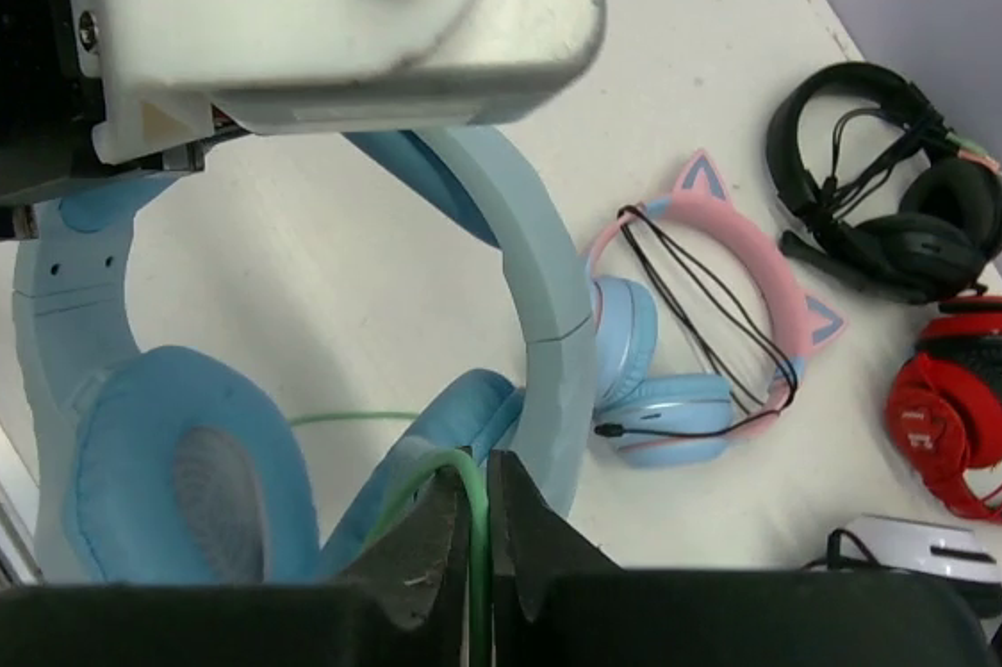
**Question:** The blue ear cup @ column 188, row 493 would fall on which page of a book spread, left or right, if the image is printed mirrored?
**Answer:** right

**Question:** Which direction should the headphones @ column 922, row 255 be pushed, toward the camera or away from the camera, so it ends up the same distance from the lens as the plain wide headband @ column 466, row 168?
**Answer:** toward the camera

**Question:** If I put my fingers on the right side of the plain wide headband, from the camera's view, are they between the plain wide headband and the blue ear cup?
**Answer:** no

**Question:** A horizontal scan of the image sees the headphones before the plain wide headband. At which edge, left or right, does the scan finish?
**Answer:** left

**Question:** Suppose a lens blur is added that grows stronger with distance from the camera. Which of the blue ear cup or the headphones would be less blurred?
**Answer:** the blue ear cup

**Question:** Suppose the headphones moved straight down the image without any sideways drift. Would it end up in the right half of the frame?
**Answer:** yes

